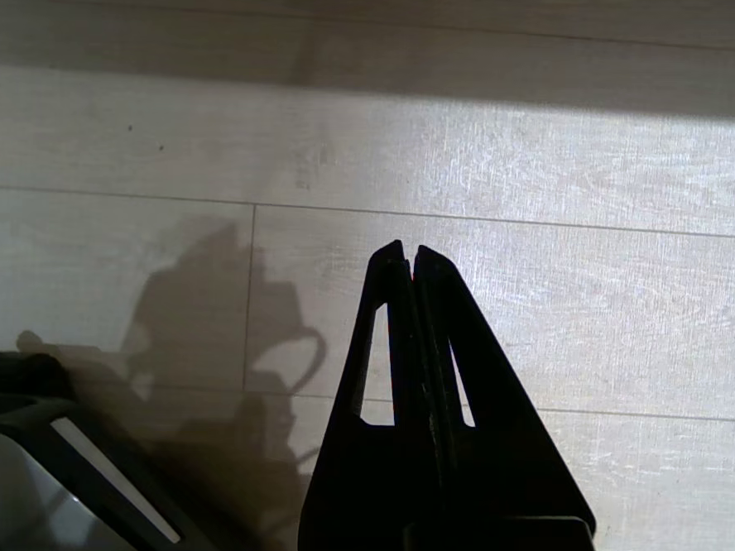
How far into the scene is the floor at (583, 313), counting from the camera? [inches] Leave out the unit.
21.8
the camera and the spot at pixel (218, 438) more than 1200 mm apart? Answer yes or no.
No
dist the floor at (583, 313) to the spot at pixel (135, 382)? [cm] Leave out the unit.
47.2
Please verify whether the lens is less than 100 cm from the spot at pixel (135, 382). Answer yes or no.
Yes
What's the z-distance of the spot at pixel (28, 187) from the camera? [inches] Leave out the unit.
21.6
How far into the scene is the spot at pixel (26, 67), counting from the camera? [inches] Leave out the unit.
21.4
